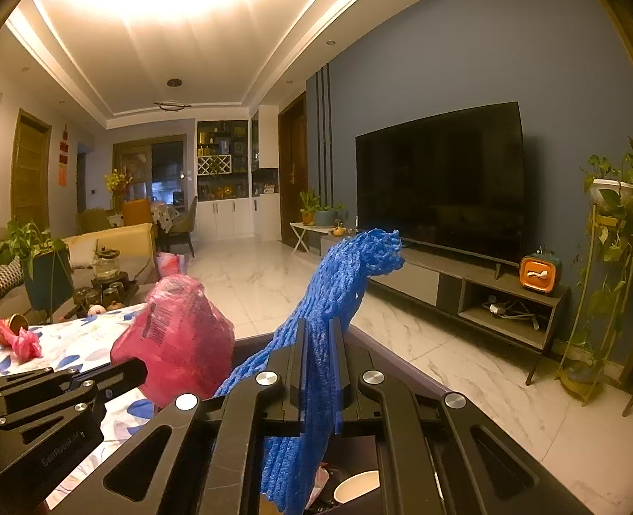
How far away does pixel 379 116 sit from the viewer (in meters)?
1.963

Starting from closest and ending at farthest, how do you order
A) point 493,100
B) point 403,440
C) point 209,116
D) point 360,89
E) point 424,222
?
point 403,440
point 493,100
point 424,222
point 360,89
point 209,116

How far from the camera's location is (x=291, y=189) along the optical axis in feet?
13.244

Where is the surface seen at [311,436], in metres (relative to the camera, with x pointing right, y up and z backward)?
(-0.002, -0.071, -0.088)

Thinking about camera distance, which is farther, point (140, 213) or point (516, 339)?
point (140, 213)

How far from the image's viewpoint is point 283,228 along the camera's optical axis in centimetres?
438.3

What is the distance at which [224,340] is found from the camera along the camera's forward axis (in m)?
0.163

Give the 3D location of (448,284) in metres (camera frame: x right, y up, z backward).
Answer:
(0.672, -0.136, -1.220)

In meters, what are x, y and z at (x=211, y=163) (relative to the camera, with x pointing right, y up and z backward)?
(-1.966, 1.764, -4.433)

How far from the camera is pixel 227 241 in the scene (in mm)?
4507

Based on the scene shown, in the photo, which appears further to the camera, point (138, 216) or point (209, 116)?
point (209, 116)

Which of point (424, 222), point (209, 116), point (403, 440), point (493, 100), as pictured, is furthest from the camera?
point (209, 116)

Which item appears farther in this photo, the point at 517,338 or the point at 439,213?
the point at 439,213

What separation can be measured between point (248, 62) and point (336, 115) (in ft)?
4.986

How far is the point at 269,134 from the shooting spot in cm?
416.9

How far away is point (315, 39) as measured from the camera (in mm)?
2026

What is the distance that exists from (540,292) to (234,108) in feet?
17.130

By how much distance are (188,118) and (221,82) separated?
1.284 metres

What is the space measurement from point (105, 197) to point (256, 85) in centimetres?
328.1

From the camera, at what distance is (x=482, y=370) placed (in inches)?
34.91

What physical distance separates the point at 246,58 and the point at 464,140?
2876 millimetres

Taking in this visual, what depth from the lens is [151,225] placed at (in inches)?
74.35

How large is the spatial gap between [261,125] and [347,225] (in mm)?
2746
